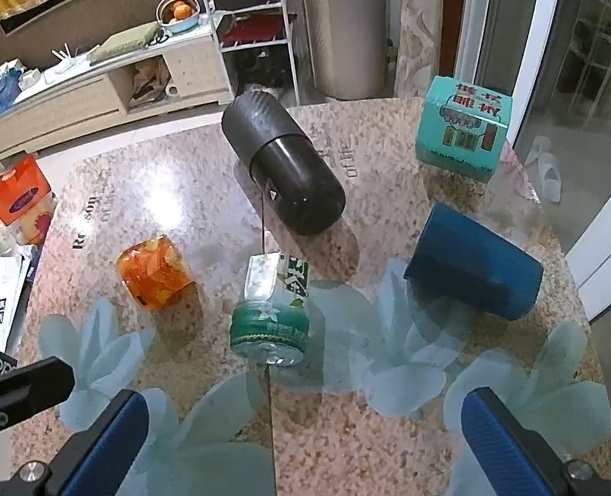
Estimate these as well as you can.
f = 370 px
Q: Estimate the distance between the camera and the table at (366, 485). A rough figure will do.
A: about 252 mm
Q: Estimate the distance between the camera and the blue cup at (475, 270). A rough figure will do.
A: about 280 mm
Q: Estimate the distance between the camera and the surface at (489, 191). A rough figure will do.
A: about 393 mm
